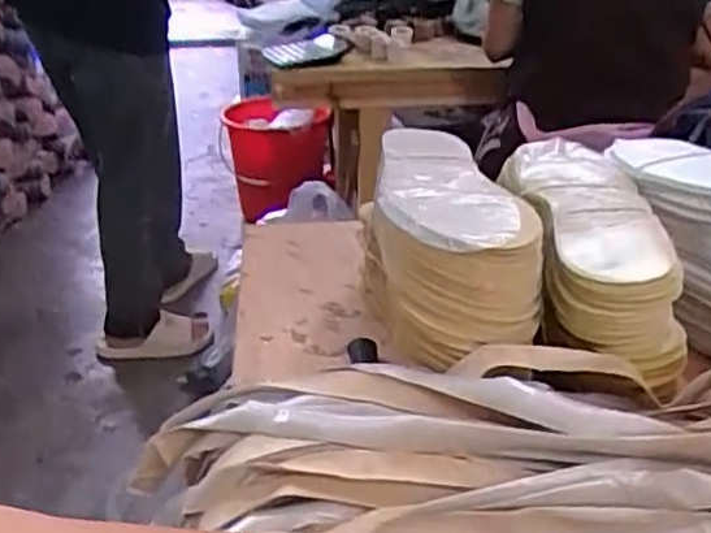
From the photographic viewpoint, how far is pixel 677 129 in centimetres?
79.4

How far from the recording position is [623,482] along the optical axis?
46.3cm

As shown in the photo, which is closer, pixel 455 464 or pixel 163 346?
pixel 455 464

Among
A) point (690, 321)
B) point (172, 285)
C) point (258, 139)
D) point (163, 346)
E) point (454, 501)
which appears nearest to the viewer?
point (454, 501)

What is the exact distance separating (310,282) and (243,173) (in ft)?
5.869

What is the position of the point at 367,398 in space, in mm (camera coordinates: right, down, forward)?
(8, 90, 526)

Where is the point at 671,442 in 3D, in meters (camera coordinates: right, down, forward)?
(0.193, 0.107, 0.471)

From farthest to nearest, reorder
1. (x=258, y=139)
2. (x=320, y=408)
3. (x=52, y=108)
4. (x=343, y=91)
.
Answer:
(x=52, y=108) → (x=258, y=139) → (x=343, y=91) → (x=320, y=408)

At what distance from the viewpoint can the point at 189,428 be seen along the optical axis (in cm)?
55.6

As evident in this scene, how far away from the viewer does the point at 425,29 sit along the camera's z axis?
1.878 m

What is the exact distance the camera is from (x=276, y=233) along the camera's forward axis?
88.9 centimetres

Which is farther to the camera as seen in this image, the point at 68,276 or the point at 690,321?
the point at 68,276

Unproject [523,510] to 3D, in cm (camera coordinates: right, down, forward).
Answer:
(9.9, 14.4, 45.6)

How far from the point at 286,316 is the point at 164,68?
0.999 m

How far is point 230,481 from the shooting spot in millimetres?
497

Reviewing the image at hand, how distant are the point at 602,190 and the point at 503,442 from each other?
0.261 m

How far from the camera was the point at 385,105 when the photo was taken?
1651 millimetres

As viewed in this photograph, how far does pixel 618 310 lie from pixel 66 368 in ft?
5.151

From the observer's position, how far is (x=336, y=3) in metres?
1.882

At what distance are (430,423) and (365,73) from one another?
1247mm

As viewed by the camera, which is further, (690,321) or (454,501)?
(690,321)

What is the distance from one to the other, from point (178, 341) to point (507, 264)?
4.649ft

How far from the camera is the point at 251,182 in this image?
2.469m
